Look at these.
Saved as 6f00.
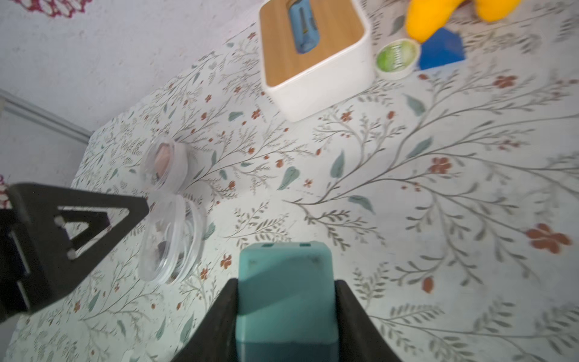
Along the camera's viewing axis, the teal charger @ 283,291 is 0.083 m out.
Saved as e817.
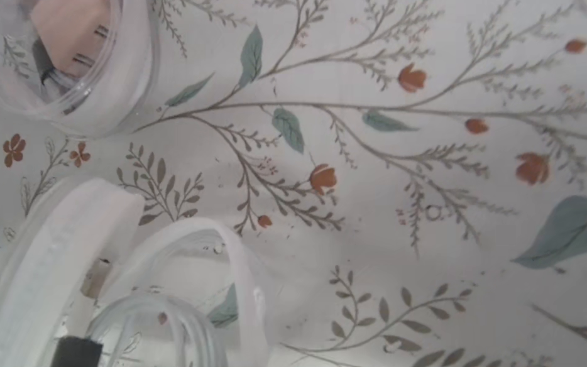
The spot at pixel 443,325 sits 0.163 m from the camera.
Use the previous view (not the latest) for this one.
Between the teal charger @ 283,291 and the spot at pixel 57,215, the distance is 0.149 m.
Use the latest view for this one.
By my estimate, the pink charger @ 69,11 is 0.198 m from the camera.
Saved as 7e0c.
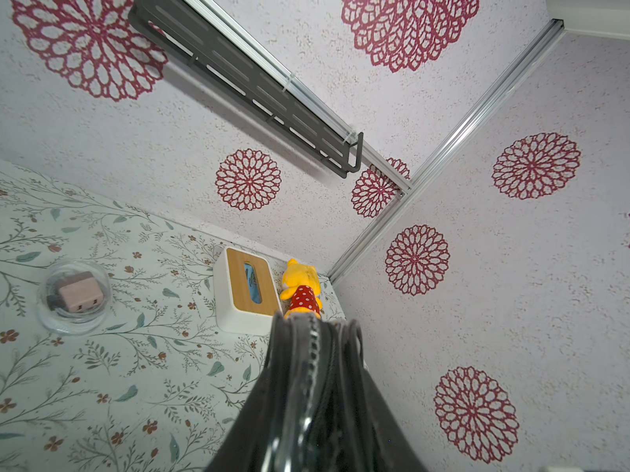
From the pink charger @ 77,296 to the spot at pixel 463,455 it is 0.801 m.
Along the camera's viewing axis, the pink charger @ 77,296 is 0.376 m out.
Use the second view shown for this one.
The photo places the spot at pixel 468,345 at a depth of 0.160 m.
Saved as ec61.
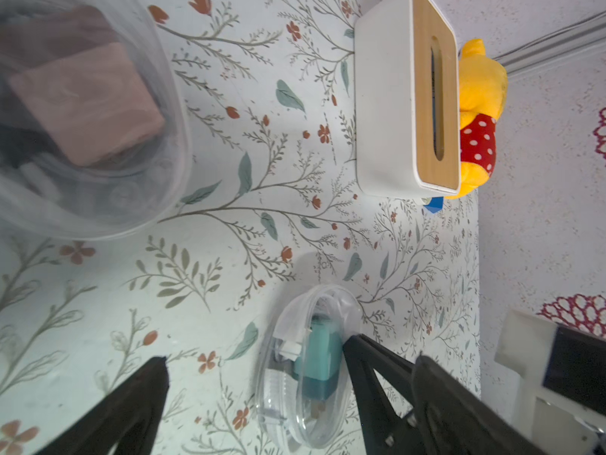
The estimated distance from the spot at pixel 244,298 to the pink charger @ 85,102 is 0.123 m.
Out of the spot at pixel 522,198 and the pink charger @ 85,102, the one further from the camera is the spot at pixel 522,198.
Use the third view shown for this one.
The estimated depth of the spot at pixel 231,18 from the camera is 0.463 m.
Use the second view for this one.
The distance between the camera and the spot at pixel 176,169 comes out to 0.201 m.
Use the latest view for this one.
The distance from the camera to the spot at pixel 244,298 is 0.168 m.
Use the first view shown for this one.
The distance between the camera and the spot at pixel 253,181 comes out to 0.273 m.
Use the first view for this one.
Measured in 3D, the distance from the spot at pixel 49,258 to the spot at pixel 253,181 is 0.186 m.
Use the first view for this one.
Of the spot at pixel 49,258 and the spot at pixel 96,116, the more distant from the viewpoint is the spot at pixel 96,116.
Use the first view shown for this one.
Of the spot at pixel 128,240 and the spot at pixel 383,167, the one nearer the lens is the spot at pixel 383,167.
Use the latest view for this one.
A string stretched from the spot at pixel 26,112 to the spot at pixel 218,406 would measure 0.165 m.
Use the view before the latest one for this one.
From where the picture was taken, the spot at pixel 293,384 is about 0.064 m away.
